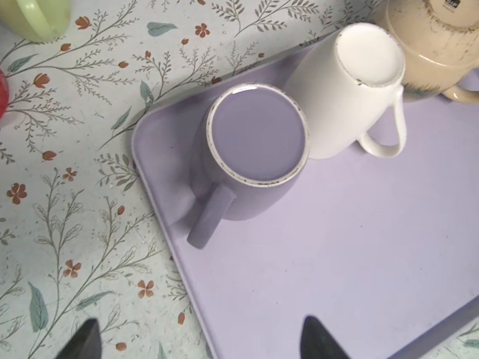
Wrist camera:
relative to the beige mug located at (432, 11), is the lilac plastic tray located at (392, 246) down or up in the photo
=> down
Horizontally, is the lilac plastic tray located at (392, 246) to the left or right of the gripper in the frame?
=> right
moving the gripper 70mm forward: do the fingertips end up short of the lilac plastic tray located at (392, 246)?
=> Yes.
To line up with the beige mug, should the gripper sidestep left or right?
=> right
